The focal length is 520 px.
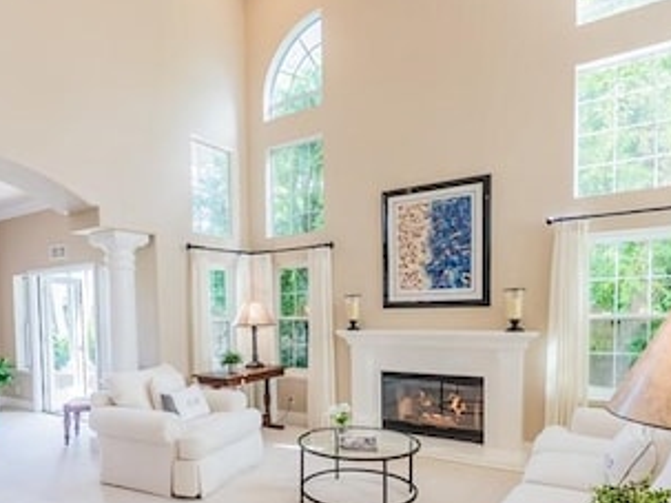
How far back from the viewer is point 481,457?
4.75 metres

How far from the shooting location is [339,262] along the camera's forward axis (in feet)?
19.2

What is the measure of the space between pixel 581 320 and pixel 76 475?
4.42 meters

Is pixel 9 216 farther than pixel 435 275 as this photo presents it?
Yes

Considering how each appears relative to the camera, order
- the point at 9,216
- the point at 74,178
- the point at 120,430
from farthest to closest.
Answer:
the point at 9,216
the point at 74,178
the point at 120,430

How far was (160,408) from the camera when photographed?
4.06m

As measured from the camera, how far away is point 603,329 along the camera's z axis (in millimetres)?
4694

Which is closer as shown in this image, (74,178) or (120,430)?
(120,430)

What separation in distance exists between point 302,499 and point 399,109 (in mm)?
3928

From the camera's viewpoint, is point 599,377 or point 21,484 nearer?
point 21,484

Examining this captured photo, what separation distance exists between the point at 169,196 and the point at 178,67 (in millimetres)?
1417

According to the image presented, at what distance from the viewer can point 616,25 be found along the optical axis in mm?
4947

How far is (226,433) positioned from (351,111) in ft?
12.1

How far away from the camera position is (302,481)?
3.56 m

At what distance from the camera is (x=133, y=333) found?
505 centimetres

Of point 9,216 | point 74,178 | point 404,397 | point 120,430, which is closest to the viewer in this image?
point 120,430

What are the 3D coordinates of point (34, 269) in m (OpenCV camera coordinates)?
(-4.46, 0.27, 7.19)

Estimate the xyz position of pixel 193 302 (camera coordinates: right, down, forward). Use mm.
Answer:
(-1569, 572, 5482)

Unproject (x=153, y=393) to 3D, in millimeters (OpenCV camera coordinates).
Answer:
(-1573, 1219, 4170)

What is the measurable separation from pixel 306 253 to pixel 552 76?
2.78 meters

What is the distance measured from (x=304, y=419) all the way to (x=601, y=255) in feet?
11.1

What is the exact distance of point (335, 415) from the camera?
3662mm

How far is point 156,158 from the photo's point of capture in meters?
5.35
